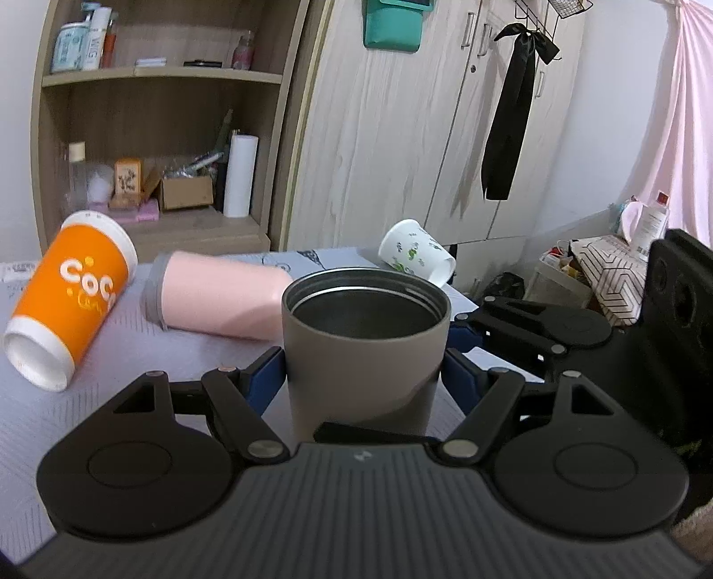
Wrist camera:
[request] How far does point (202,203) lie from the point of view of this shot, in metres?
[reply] I'd say 0.670 metres.
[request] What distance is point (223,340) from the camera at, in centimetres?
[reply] Around 25.3 centimetres.
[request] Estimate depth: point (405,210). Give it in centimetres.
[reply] Point (405,210) sits about 80.0 centimetres away.
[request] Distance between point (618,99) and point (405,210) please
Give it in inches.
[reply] I'd say 42.6 inches.
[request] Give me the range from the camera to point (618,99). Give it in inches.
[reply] I'd estimate 34.9 inches.
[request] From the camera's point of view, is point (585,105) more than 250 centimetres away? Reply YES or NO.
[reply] NO.
